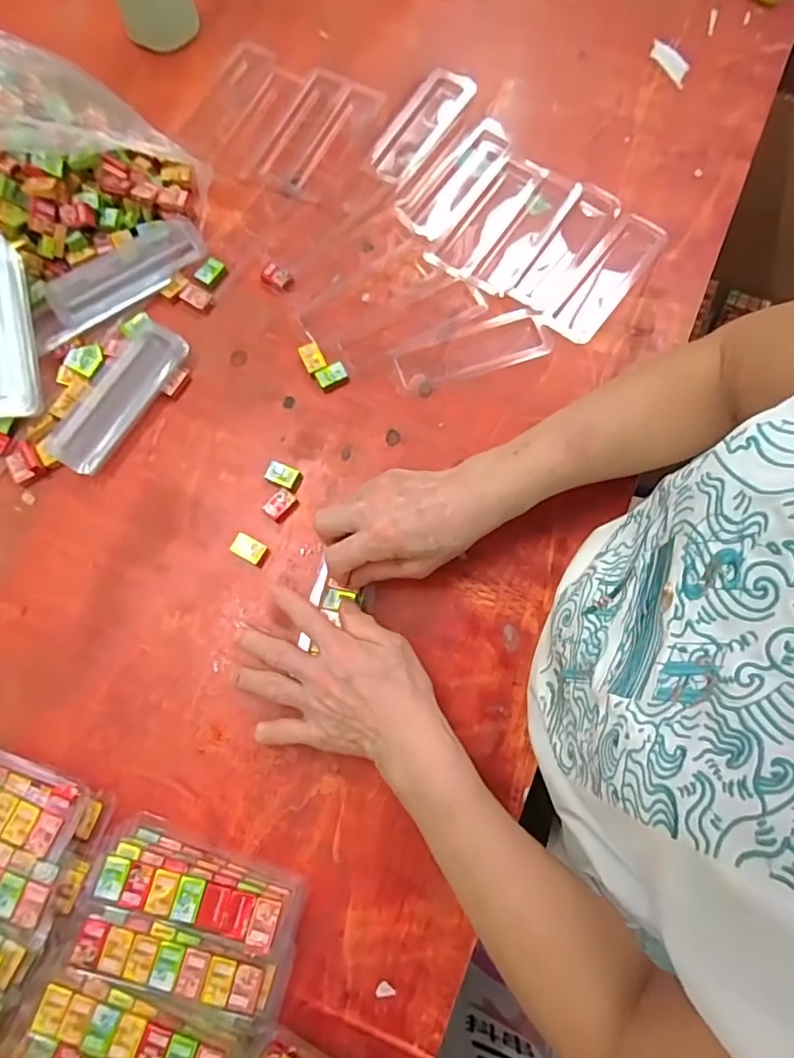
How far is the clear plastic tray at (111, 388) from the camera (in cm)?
45.7
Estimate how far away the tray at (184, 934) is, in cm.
36.2
